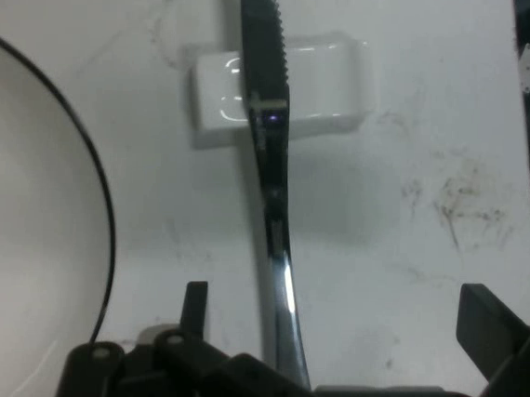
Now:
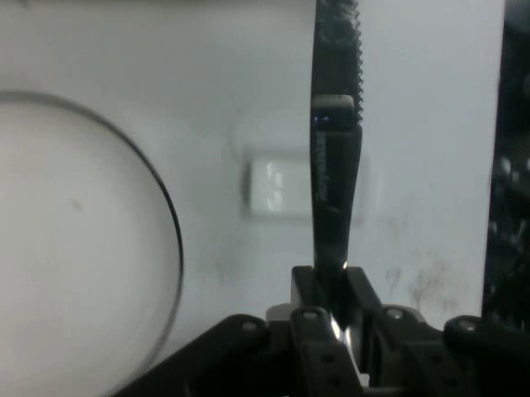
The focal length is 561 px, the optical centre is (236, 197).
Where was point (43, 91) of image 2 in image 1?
out of view
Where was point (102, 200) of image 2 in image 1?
out of view
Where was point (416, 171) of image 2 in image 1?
[419, 42]
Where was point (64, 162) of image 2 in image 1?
out of view
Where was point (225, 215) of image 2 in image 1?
[168, 144]
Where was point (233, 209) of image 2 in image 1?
[179, 135]
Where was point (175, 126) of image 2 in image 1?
[76, 28]
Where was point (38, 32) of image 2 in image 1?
out of view
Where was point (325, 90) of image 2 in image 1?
moved
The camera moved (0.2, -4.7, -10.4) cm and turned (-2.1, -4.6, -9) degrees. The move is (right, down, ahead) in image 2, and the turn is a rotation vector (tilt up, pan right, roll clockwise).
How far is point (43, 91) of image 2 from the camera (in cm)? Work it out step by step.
Match in image 1: out of view, so can't triangulate
Depth ≈ 35.5 cm
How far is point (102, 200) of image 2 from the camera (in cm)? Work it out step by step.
Match in image 1: out of view, so can't triangulate
Depth ≈ 35.5 cm
